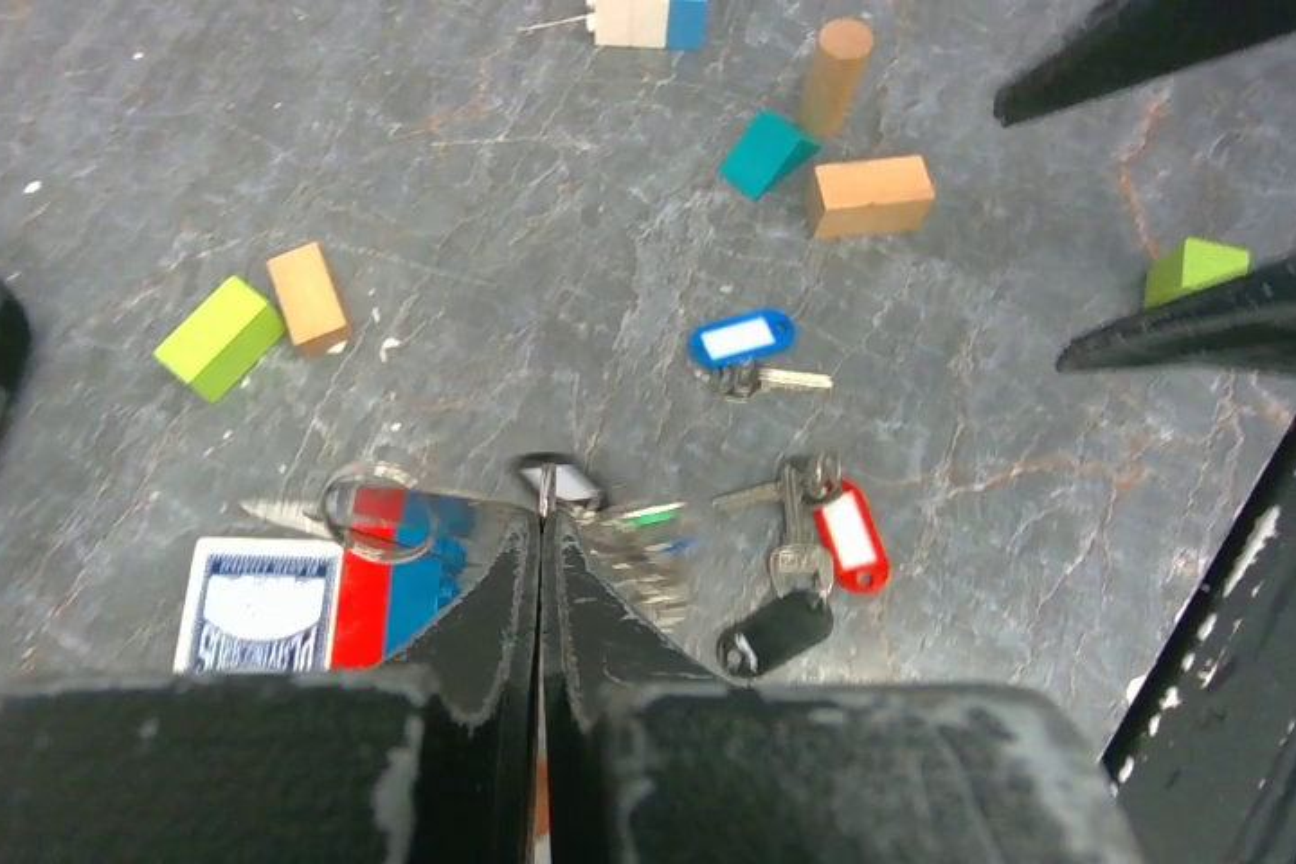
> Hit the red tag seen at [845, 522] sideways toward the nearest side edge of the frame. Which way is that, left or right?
right
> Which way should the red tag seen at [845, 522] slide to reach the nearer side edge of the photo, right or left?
right
